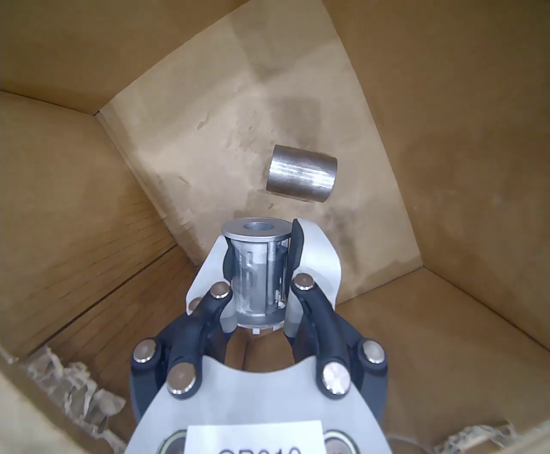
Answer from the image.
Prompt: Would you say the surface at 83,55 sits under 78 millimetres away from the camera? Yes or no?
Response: no

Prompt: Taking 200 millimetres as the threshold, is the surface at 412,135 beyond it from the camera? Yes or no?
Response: no

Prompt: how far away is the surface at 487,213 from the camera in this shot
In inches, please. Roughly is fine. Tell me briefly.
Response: The distance from the camera to the surface at 487,213 is 4 inches.

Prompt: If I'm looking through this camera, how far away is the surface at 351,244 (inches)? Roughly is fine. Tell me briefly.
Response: Along the camera's viewing axis, the surface at 351,244 is 8 inches out.

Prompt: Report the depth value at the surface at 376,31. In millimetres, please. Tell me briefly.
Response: The surface at 376,31 has a depth from the camera of 118 millimetres.

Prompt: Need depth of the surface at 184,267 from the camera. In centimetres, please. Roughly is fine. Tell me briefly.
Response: The surface at 184,267 lies at roughly 22 centimetres from the camera.

